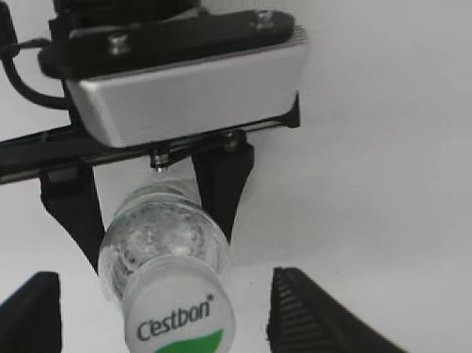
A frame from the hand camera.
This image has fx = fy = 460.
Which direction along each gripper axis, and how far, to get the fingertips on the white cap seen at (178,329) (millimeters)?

2 right / 6 down / 3 back

